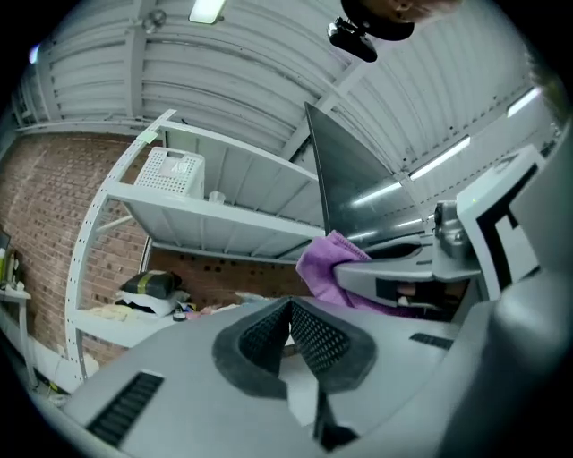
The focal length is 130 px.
Depth to the cloth at (316,265), please. A rough figure will do. Say it as you would aloud. Six inches.
Depth to the point at (164,187), please. A rough figure will do. Say it as you would aloud. Fifteen inches.
Depth to the TV screen at (350,178), please. A rough figure will do. Say it as you would aloud. Ten inches.
Depth to the point at (188,250), please. A rough figure will do. Say it as you would aloud. Thirty-two inches.
Depth to the point at (345,268), please. A rough figure will do. Say it as you would aloud. Five inches.
